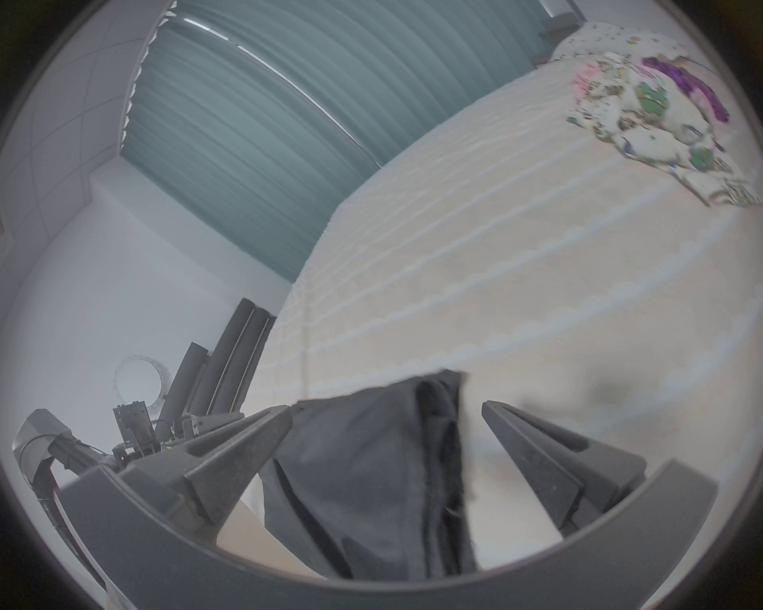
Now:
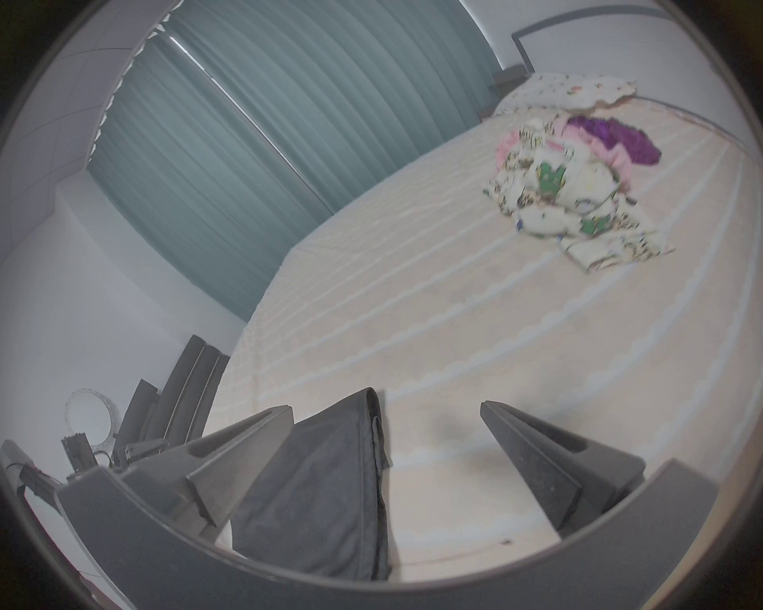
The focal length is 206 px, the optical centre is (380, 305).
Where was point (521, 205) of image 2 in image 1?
[623, 128]
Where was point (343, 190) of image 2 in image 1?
[392, 144]
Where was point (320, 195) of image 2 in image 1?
[369, 151]
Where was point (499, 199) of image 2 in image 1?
[593, 123]
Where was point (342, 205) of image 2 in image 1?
[391, 159]
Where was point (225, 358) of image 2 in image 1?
[274, 318]
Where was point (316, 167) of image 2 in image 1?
[360, 120]
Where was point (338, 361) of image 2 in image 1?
[413, 303]
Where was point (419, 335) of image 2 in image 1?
[530, 264]
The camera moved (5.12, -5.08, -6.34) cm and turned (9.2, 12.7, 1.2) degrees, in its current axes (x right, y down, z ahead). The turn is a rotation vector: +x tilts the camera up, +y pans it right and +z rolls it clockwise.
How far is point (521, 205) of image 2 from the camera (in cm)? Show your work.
Same point in image 1: (623, 128)
Lens distortion: too large to triangulate
Estimated depth ≈ 25.2 cm
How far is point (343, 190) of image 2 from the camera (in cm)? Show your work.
Same point in image 1: (392, 144)
Lens distortion: too large to triangulate
Estimated depth ≈ 139.7 cm
